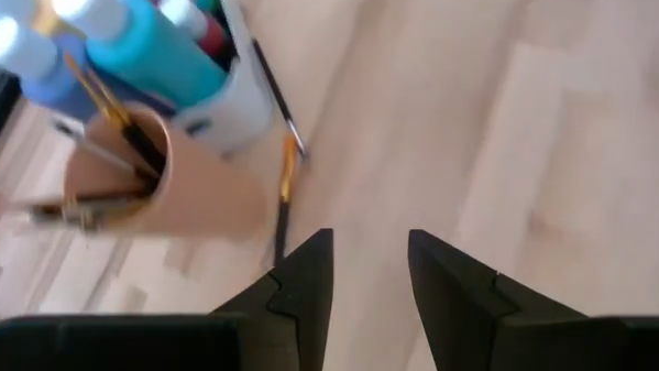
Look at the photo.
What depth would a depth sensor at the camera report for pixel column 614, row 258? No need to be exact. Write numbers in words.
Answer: Twenty-three centimetres.
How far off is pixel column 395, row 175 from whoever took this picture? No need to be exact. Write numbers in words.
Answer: Twenty-nine centimetres.
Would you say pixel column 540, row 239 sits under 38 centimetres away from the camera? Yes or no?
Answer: Yes.
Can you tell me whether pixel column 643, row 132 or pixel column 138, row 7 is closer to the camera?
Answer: Pixel column 138, row 7.
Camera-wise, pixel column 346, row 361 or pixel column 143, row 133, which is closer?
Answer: Pixel column 143, row 133.
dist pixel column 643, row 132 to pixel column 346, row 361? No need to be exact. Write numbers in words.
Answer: Twenty-seven centimetres.
